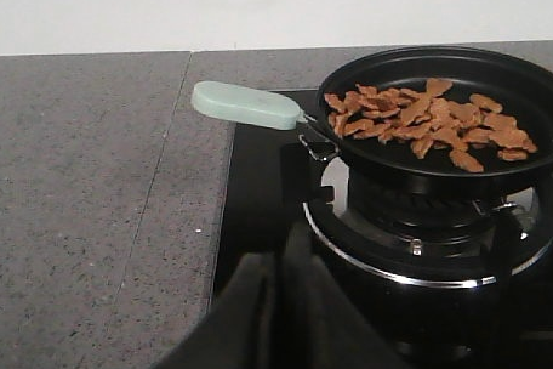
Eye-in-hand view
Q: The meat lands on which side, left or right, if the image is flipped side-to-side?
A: left
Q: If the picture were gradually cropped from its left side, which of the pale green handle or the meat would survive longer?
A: the meat
